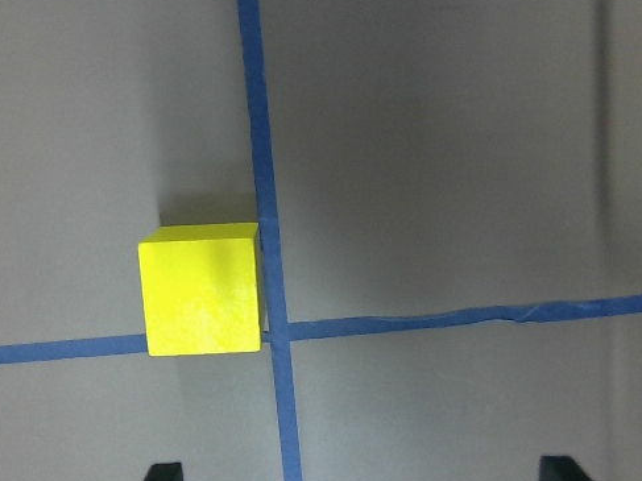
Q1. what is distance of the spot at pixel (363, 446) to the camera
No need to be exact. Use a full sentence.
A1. From the viewpoint of this photo, the spot at pixel (363, 446) is 13 inches away.

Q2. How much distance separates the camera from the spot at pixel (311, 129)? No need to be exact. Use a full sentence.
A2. The scene depth at the spot at pixel (311, 129) is 12 inches.

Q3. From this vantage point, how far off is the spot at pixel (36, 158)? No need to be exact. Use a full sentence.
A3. From where the picture was taken, the spot at pixel (36, 158) is about 12 inches away.

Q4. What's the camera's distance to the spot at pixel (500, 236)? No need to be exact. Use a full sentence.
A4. Relative to the camera, the spot at pixel (500, 236) sits at a depth of 13 inches.

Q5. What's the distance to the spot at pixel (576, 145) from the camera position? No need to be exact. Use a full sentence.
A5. The distance from the camera to the spot at pixel (576, 145) is 12 inches.

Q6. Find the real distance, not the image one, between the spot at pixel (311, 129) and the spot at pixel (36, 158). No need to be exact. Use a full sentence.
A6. The straight-line distance between the spot at pixel (311, 129) and the spot at pixel (36, 158) is 5 inches.

